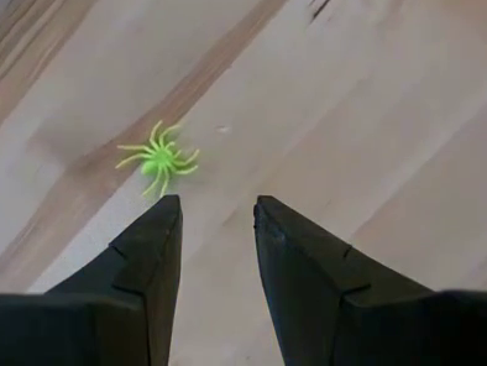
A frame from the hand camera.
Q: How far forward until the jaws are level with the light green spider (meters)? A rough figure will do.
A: 0.06
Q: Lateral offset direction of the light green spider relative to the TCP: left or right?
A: left
